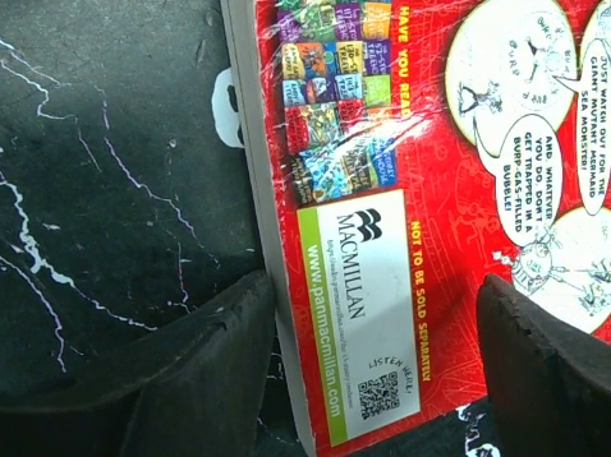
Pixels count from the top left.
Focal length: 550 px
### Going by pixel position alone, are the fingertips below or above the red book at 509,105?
Below.

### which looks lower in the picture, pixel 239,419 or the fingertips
Pixel 239,419.

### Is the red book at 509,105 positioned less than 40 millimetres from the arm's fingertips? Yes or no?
No.

